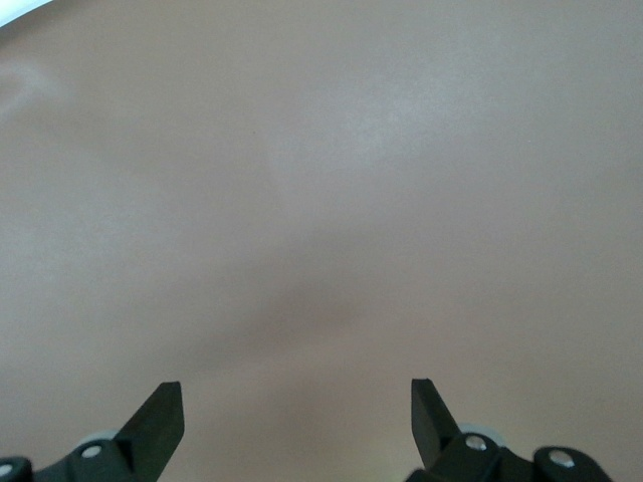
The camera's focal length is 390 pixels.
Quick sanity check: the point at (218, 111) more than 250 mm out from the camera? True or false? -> true
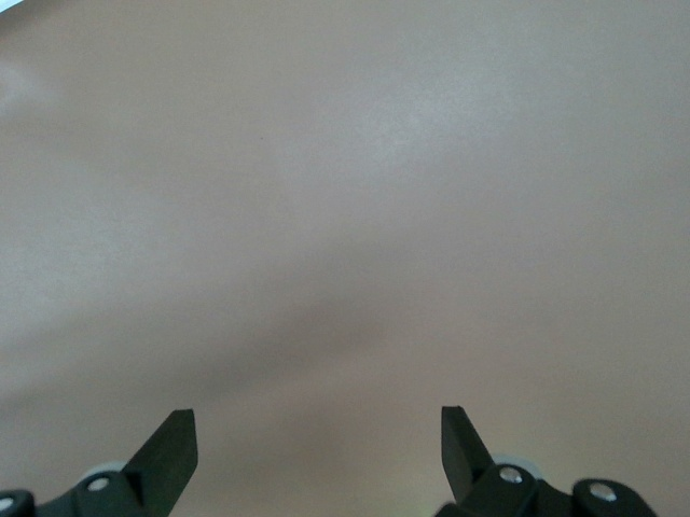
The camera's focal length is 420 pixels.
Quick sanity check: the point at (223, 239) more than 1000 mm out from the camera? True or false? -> false
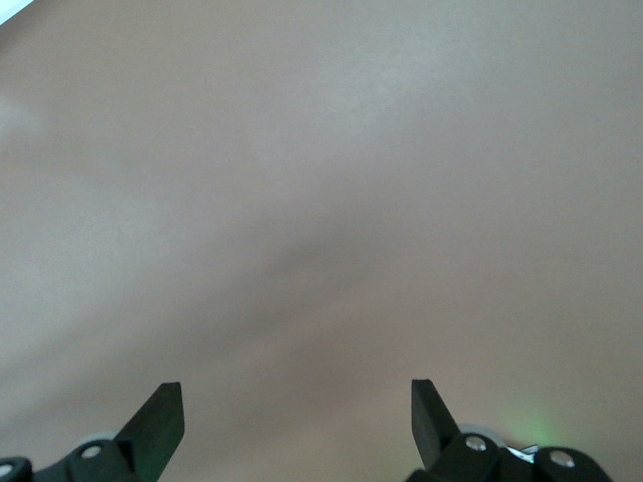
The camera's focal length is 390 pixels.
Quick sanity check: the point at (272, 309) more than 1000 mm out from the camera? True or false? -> false
